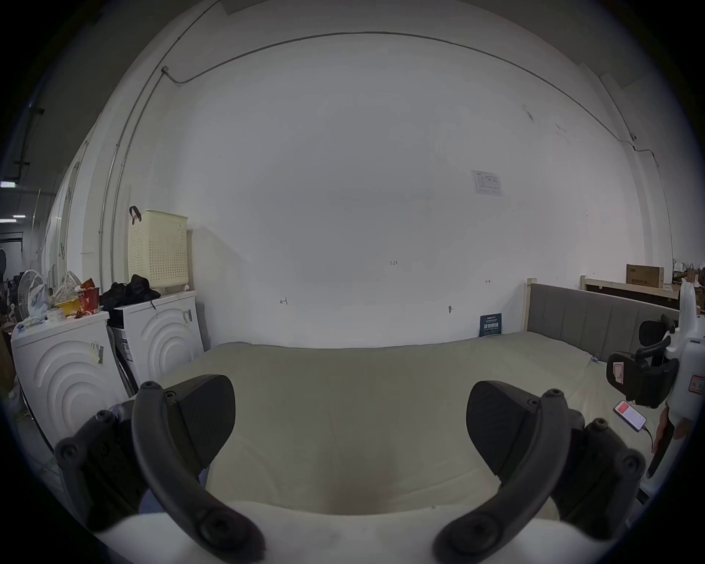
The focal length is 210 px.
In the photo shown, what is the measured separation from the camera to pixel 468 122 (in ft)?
3.31

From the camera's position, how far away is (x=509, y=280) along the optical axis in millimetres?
1103

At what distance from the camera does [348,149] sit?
1.06 meters

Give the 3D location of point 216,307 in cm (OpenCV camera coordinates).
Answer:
(-90.1, 16.1, 118.5)

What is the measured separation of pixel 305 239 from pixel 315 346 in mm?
617

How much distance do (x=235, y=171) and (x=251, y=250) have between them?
56.3 centimetres

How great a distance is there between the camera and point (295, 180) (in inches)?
43.02

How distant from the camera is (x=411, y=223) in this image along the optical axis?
1099 millimetres

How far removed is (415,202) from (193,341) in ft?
5.11

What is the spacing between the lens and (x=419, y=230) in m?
1.10

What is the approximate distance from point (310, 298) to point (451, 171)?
1137 mm

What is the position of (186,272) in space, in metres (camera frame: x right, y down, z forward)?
(-1.087, -0.069, 1.077)

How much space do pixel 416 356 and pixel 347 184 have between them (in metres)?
0.99

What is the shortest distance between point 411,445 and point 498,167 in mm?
1578

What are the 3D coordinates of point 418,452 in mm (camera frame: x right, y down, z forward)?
(159, 413, 380)

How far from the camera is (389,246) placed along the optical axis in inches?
43.90

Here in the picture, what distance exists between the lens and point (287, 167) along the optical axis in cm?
108.5

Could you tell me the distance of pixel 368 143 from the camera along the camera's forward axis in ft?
3.46
